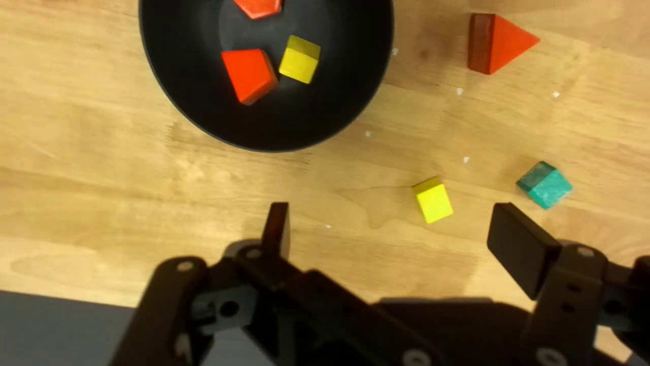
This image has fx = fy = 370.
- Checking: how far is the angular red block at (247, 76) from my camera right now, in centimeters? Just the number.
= 28.7
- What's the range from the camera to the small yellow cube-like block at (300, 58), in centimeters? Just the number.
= 30.6
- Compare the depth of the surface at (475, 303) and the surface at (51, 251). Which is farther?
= surface at (51, 251)
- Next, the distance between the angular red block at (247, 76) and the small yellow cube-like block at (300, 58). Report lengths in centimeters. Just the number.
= 4.8
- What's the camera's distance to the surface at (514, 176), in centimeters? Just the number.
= 38.5
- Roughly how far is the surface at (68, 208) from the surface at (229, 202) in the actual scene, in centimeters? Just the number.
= 15.8
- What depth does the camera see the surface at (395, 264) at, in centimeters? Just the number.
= 42.1
